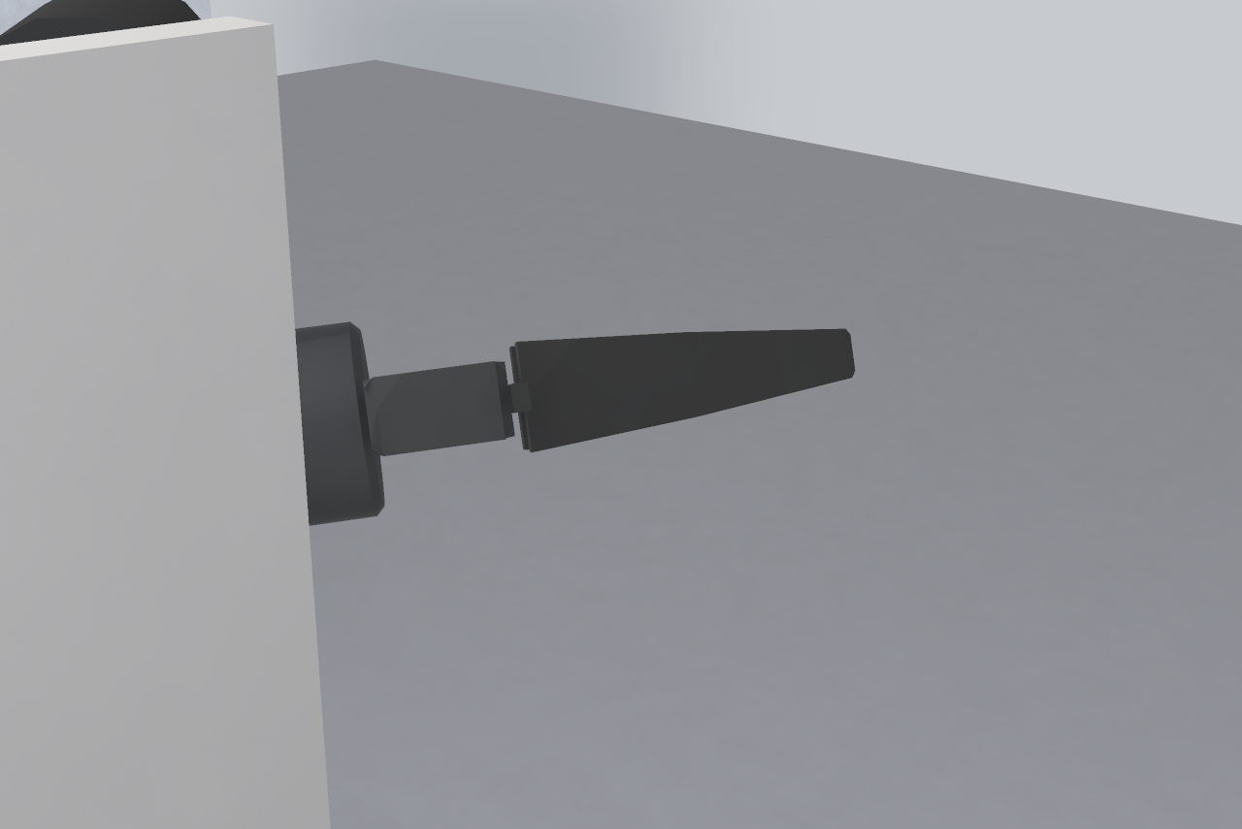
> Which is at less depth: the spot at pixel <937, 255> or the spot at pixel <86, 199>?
spot at pixel <86, 199>
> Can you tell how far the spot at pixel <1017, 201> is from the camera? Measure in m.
4.86
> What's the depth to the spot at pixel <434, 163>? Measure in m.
5.24
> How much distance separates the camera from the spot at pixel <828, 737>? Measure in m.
2.22
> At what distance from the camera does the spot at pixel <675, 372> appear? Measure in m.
0.56
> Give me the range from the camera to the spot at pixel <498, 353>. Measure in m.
3.61
